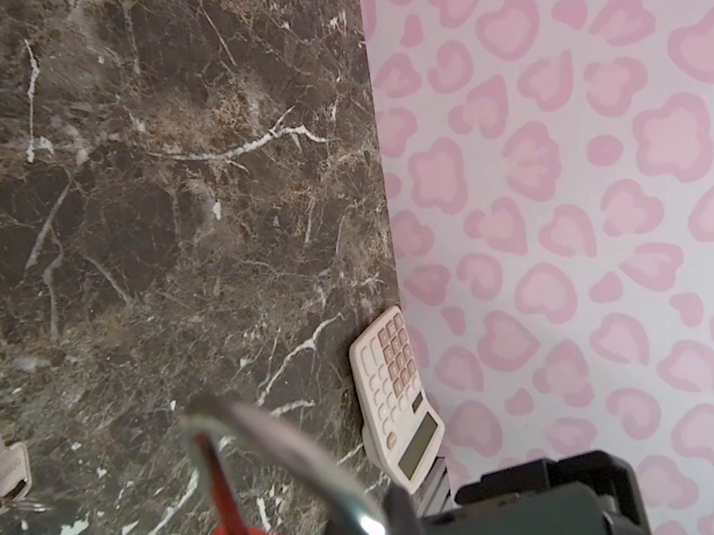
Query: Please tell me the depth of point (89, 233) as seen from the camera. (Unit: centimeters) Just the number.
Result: 28.2
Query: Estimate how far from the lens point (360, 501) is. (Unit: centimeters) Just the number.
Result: 8.2
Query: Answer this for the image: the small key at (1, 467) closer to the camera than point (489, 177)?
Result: yep
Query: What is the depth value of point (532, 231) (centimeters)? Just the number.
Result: 64.4
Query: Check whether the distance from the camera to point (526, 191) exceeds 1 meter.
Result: nope
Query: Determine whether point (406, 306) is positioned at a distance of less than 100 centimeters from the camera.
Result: yep
